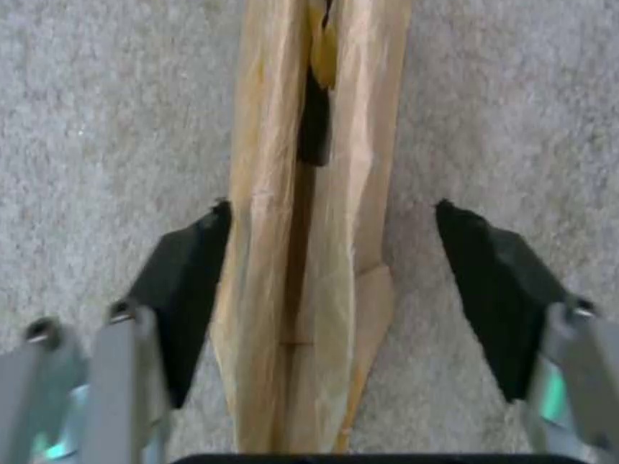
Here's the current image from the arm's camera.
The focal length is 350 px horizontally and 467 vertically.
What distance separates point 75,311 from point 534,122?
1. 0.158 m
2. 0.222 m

2

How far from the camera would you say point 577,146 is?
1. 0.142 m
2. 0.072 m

1

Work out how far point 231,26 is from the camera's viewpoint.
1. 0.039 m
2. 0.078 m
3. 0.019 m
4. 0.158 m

4

